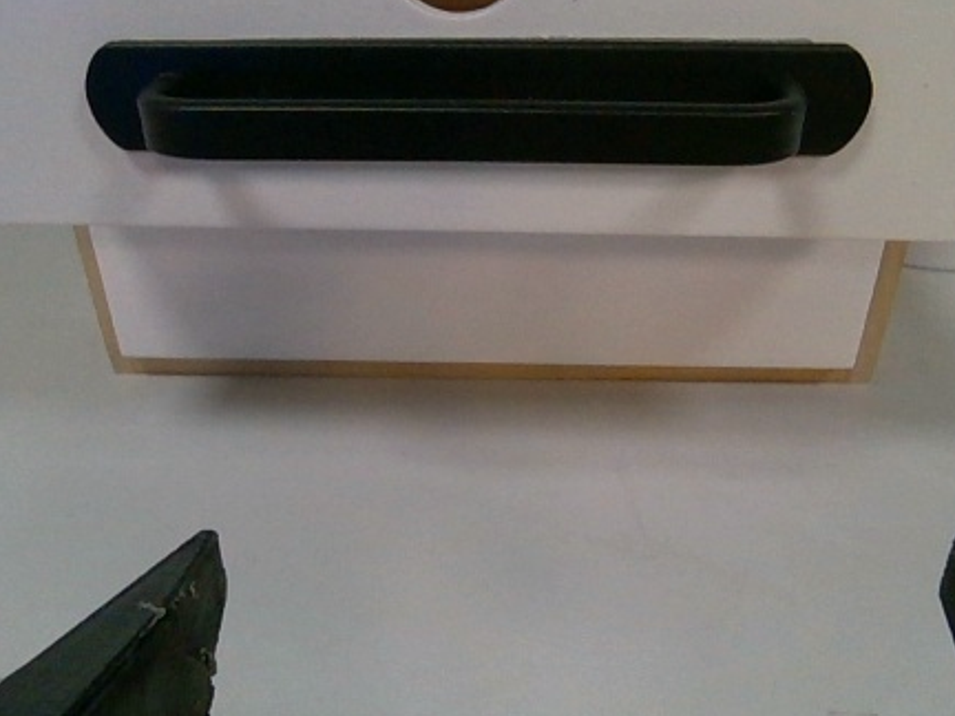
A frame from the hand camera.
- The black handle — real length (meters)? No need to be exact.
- Somewhere around 0.21 meters.
